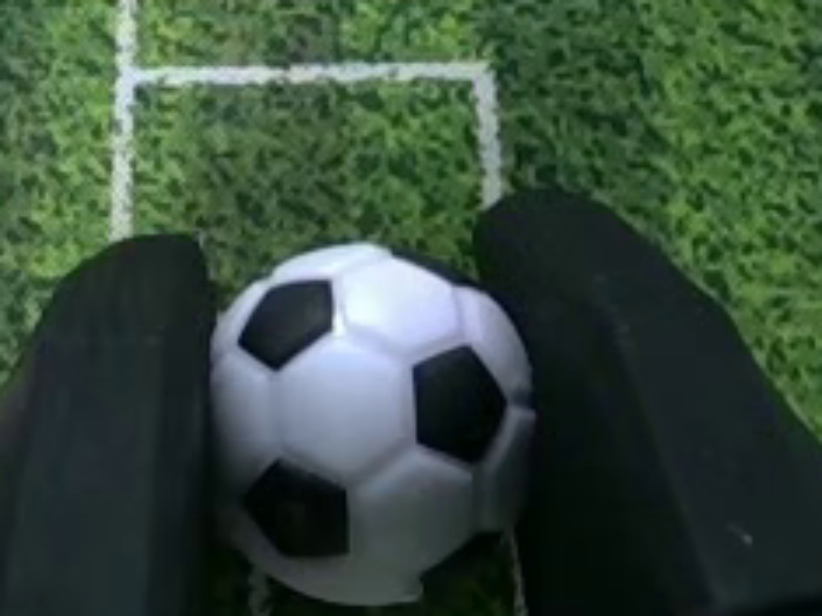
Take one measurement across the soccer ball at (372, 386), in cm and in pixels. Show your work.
True span ≈ 2.2 cm
Edge pixels: (372, 246), (372, 607)
Span in pixels = 607 − 246 = 361 px
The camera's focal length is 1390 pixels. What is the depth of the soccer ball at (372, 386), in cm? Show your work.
Distance = focal length × true span / span in pixels = 1390 × 2.2 / 361 = 8.5 cm
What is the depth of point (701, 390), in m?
0.073
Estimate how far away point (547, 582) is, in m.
0.080
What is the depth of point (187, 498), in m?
0.070
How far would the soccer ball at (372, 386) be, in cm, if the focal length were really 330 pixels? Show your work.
Distance = focal length × true span / span in pixels = 330 × 2.2 / 361 = 2.0 cm
